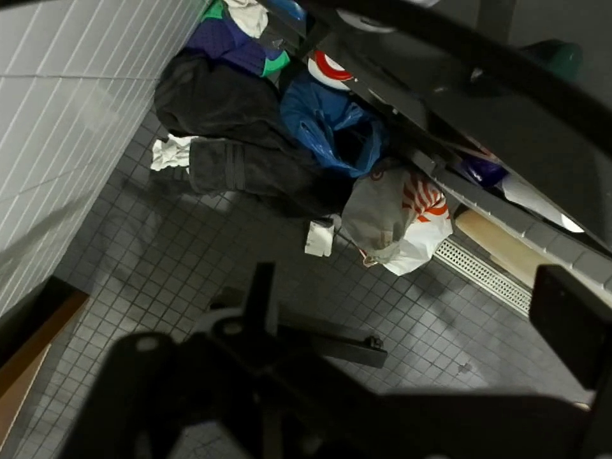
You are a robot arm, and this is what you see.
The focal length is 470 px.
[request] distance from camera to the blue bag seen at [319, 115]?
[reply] 1.15 metres.
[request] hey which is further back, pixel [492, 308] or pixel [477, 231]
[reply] Pixel [492, 308].
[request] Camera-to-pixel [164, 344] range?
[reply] 0.11 metres.
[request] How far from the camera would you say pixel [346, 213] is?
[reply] 1.39 metres.
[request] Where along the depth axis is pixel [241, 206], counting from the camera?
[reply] 1.51 metres.
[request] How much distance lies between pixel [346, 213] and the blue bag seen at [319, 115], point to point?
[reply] 0.35 metres.
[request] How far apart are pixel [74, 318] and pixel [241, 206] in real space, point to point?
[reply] 0.65 metres.
